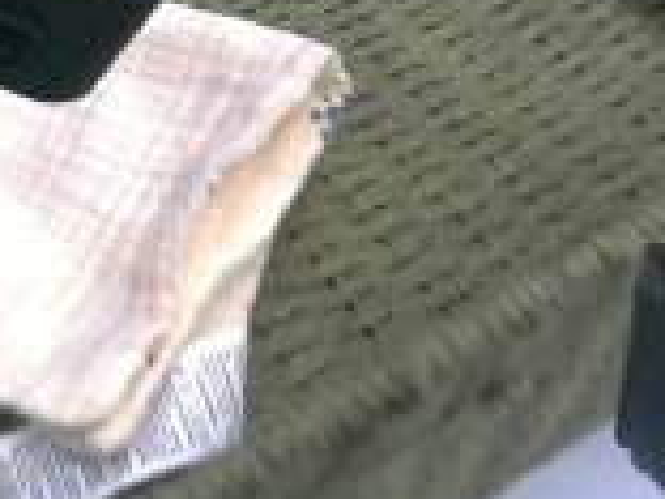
Estimate the camera's range to the white printed label at <100, 445>. (in mm) Reply in plain English.
Answer: The white printed label at <100, 445> has a depth from the camera of 225 millimeters.
I want to know how far the basket wall at <492, 351> is from the camera. (in mm) Reply in plain English.
Answer: The depth at the basket wall at <492, 351> is 149 millimeters.
Which one is closer to the lens, the cloth at <91, 223> or point <569, 2>, in this image? Reply in plain English.
Answer: Comparing the cloth at <91, 223> with point <569, 2>, the nearer to the camera is the cloth at <91, 223>.
Distance of point <151, 206> from the lens in mm? Reply in plain English.
Answer: In camera coordinates, point <151, 206> has a depth of 265 millimeters.
Range to point <228, 360> in mm? Reply in plain English.
Answer: Point <228, 360> lies at roughly 251 millimeters from the camera.
Could you estimate how far point <475, 172> is from the camera in mm? Reply in plain English.
Answer: As far as I can tell, point <475, 172> is 319 millimeters from the camera.
Camera-to-point <159, 172> range in mm? Reply in plain English.
Answer: Relative to the camera, point <159, 172> sits at a depth of 272 millimeters.
Can you tell me which is farther away, point <351, 23> or point <475, 322>? Reply in plain English.
Answer: In this photo, of point <351, 23> and point <475, 322>, the more distant one is point <351, 23>.
